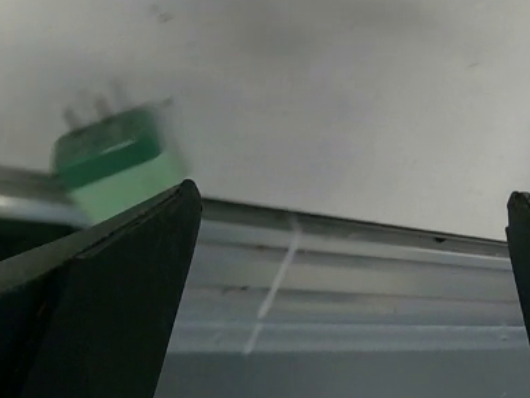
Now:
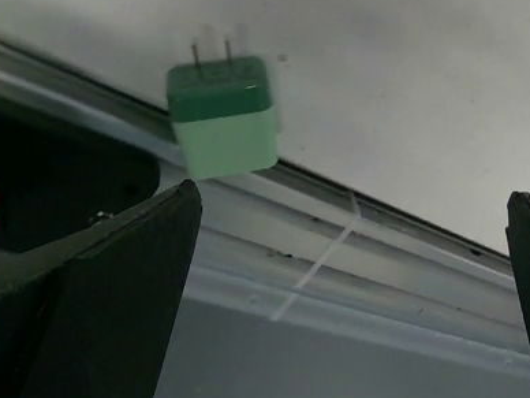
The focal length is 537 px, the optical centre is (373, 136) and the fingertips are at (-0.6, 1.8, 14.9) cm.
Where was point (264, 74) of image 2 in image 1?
[152, 122]
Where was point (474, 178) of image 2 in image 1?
[407, 169]
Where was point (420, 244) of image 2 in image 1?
[375, 245]
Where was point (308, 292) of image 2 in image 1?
[272, 318]
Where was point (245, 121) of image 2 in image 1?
[143, 170]
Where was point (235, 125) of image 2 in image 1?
[133, 176]
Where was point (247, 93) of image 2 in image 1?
[139, 144]
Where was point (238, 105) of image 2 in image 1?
[132, 157]
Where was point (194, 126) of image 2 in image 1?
[89, 188]
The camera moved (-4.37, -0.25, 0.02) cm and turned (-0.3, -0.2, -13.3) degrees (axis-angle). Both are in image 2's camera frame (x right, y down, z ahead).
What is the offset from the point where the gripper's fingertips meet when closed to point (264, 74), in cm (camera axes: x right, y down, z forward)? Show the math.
In image 1: (152, 122)
Lens distortion: small
Without the rotation = (152, 122) rotated by (0.3, 0.2, 13.3) degrees = (164, 69)
Shift in x = 164 - 264 = -100 px
Pixels from centre = 164 - 373 = -209 px
Depth = (focal length × move right - pixels from centre × move ahead) / shift = (537 × (-4.37) - (-209) × 0.02) / (-100) = (-2346.69 - (-4.18)) / (-100) = -2342.51 / (-100) = 23.4 cm
Right of the camera = (x - centre x) × depth / focal length = (264 - 373) × 23.4 / 537 = -4.7 cm
Down from the camera = (y - centre y) × depth / focal length = (74 - 136) × 23.4 / 537 = -2.7 cm
From the fingertips = (right, down, depth) - fingertips = (-4.7, -2.7, 23.4) - (-0.6, 1.8, 14.9) = (-4.1, -4.5, 8.5) cm
Between the fingers? no
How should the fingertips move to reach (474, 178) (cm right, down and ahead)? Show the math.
In image 1: (407, 169)
Lens distortion: small
Without the rotation = (407, 169) rotated by (0.3, 0.2, 13.3) degrees = (401, 173)
Shift in x = 401 - 474 = -73 px
Pixels from centre = 401 - 373 = 28 px
Depth = (focal length × move right - pixels from centre × move ahead) / shift = (537 × (-4.37) - 28 × 0.02) / (-73) = (-2346.69 - 0.56) / (-73) = -2347.25 / (-73) = 32.2 cm
Right of the camera = (x - centre x) × depth / focal length = (474 - 373) × 32.2 / 537 = 6.1 cm
Down from the camera = (y - centre y) × depth / focal length = (178 - 136) × 32.2 / 537 = 2.5 cm
From the fingertips = (right, down, depth) - fingertips = (6.1, 2.5, 32.2) - (-0.6, 1.8, 14.9) = (6.7, 0.7, 17.3) cm
Between the fingers? no
